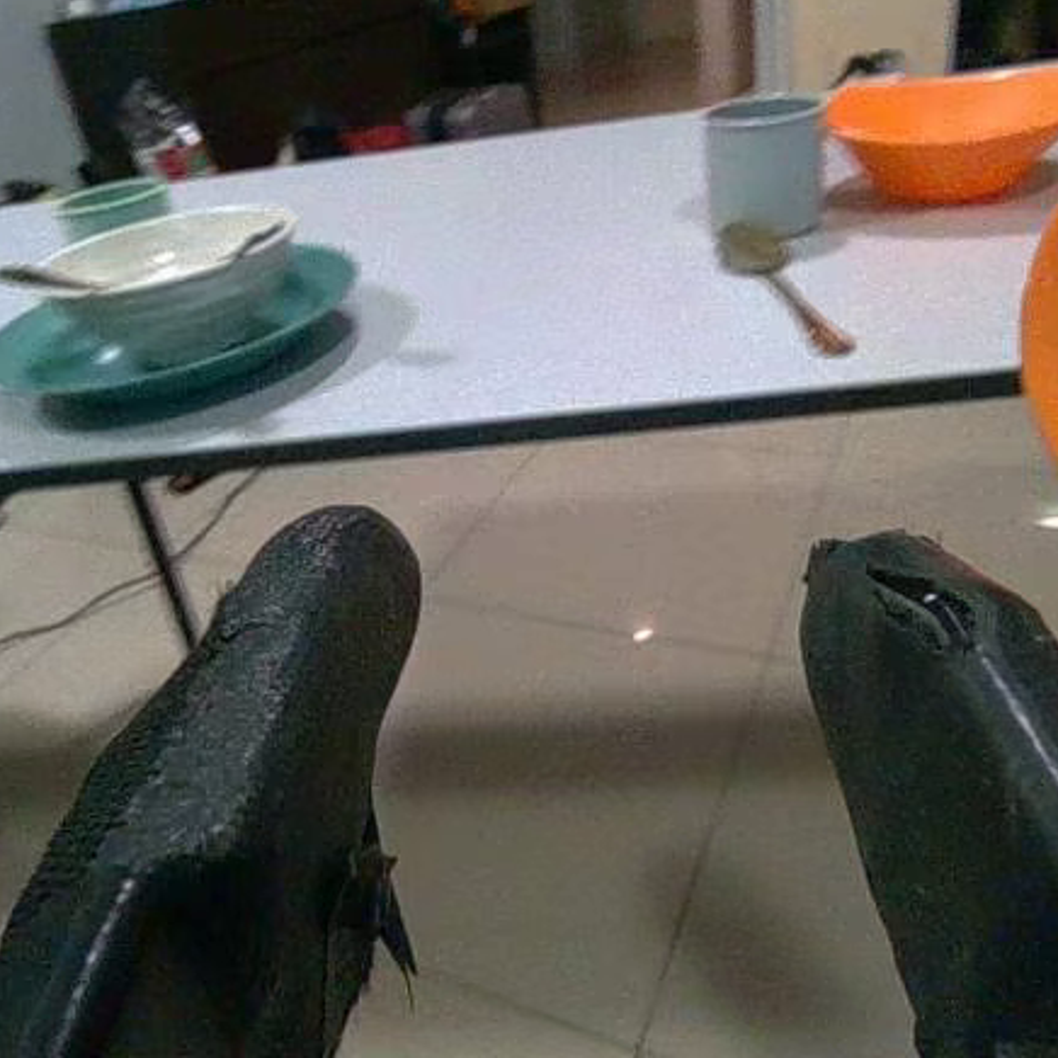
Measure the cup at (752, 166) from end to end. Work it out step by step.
True size ≈ 7.0 cm
Opposite edges: (707, 166), (821, 166)
Apparent size = 821 - 707 = 114 px
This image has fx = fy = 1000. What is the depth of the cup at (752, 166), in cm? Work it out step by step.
Distance from the camera = focal length · true size / apparent size = 1000 · 7.0 / 114 = 61.4 cm
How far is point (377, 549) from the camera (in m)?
0.086
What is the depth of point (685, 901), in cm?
97.9
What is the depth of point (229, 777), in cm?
6.1
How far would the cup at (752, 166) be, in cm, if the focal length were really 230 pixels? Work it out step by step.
Distance from the camera = focal length · true size / apparent size = 230 · 7.0 / 114 = 14.1 cm
